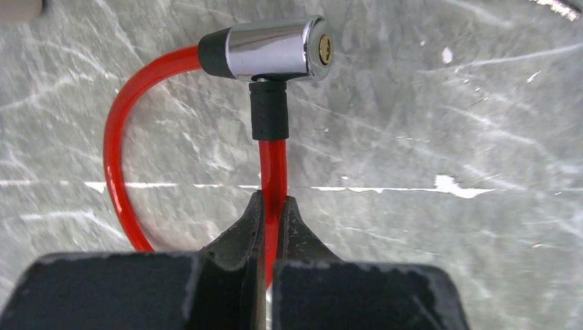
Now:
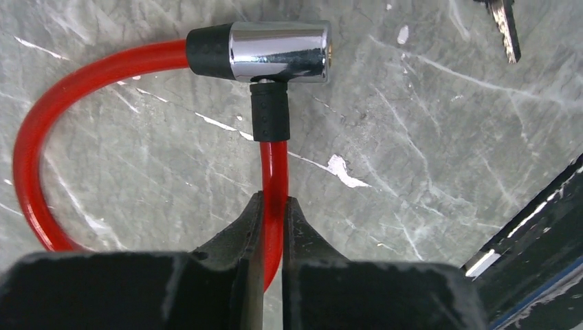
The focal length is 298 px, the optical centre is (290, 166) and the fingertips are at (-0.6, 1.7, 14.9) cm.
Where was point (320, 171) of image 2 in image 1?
[432, 194]
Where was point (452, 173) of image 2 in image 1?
[580, 144]
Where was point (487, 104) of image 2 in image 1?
[575, 64]
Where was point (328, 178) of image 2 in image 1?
[442, 198]
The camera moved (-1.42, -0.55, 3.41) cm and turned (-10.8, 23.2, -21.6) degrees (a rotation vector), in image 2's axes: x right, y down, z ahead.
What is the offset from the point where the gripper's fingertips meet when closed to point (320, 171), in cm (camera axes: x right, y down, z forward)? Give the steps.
Same point in image 1: (432, 194)
Lens distortion: small
With the camera's turn undone = (432, 194) rotated by (10.8, -23.2, 21.6) degrees = (296, 162)
Shift in x = 296 - 320 = -24 px
Pixels from centre = 296 - 290 = 6 px
Depth = (focal length * move right - pixels from centre * move ahead) / shift = (298 * (-1.42) - 6 * 3.41) / (-24) = (-423.16 - 20.46) / (-24) = -443.62 / (-24) = 18.5 cm
Right of the camera = (x - centre x) * depth / focal length = (320 - 290) * 18.5 / 298 = 1.9 cm
Down from the camera = (y - centre y) * depth / focal length = (171 - 166) * 18.5 / 298 = 0.3 cm
Offset = (right, down, depth) - fingertips = (1.9, 0.3, 18.5) - (-0.6, 1.7, 14.9) = (2.5, -1.4, 3.6) cm
If I closed now, would that point be between the fingertips? no
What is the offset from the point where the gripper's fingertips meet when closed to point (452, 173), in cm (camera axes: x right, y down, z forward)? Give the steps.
Same point in image 1: (580, 144)
Lens distortion: small
With the camera's turn undone = (580, 144) rotated by (10.8, -23.2, 21.6) degrees = (407, 164)
Shift in x = 407 - 452 = -45 px
Pixels from centre = 407 - 290 = 117 px
Depth = (focal length * move right - pixels from centre * move ahead) / shift = (298 * (-1.42) - 117 * 3.41) / (-45) = (-423.16 - 398.97) / (-45) = -822.13 / (-45) = 18.3 cm
Right of the camera = (x - centre x) * depth / focal length = (452 - 290) * 18.3 / 298 = 9.9 cm
Down from the camera = (y - centre y) * depth / focal length = (173 - 166) * 18.3 / 298 = 0.4 cm
Offset = (right, down, depth) - fingertips = (9.9, 0.4, 18.3) - (-0.6, 1.7, 14.9) = (10.5, -1.3, 3.4) cm
If I closed now, would that point be between the fingertips? no
